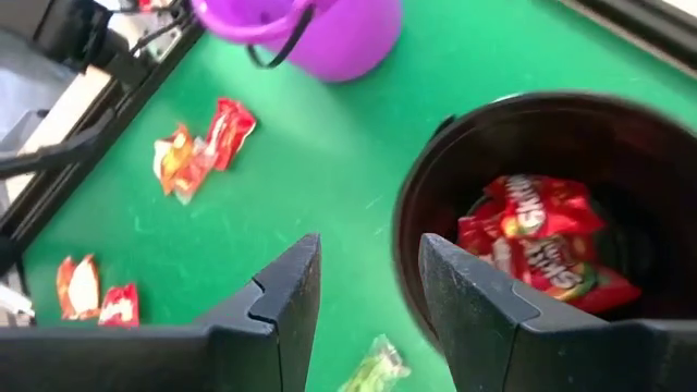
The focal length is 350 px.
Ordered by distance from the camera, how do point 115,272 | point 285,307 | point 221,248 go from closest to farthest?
point 285,307, point 221,248, point 115,272

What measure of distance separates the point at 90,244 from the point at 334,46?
1.460 feet

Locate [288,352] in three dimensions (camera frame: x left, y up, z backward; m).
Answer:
(0.011, -0.029, -0.066)

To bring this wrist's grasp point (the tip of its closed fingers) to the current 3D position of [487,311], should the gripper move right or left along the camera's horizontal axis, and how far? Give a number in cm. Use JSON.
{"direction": "right", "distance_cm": 1.7}

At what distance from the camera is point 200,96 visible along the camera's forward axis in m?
0.449

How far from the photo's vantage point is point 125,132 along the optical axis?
503 mm

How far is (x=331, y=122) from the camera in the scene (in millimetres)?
358

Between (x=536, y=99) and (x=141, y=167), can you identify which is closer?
(x=536, y=99)

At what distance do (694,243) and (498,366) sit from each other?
16.9 cm

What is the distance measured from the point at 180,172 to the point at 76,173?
0.222 meters

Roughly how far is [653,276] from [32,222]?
735 millimetres

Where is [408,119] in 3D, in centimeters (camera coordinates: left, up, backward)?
(-5.7, 6.8, -32.4)

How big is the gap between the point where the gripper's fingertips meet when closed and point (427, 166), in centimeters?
10.0

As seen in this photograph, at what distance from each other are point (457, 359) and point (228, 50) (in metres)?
0.457

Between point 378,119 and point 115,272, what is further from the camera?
point 115,272

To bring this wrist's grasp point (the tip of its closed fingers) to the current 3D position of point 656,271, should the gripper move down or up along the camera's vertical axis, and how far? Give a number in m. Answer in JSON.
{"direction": "down", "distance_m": 0.026}

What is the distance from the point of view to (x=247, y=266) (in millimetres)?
368

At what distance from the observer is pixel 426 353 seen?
0.279 metres

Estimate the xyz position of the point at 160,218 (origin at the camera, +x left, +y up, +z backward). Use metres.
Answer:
(0.230, -0.031, -0.437)

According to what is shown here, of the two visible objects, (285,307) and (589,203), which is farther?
(589,203)

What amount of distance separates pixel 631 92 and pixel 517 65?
0.081m

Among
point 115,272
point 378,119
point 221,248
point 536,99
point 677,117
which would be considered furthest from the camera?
point 115,272

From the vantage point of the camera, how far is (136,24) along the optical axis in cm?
49.8

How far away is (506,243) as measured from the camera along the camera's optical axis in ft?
0.783

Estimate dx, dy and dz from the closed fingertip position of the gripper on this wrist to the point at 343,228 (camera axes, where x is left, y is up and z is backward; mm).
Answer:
(13, -14, -221)

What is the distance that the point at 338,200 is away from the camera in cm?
33.8

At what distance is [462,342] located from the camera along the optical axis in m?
0.080
